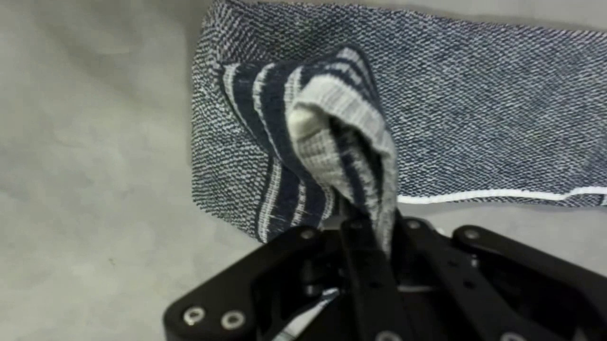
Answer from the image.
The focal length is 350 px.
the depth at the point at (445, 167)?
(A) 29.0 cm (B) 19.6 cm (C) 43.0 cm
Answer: (A) 29.0 cm
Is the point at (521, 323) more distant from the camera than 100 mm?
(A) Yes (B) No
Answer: (B) No
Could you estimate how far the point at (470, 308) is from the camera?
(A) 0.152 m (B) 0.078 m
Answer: (B) 0.078 m
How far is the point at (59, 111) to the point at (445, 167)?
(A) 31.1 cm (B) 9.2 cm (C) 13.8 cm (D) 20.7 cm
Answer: (A) 31.1 cm
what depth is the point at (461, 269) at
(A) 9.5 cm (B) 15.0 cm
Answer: (A) 9.5 cm
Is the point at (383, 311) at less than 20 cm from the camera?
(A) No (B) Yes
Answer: (B) Yes
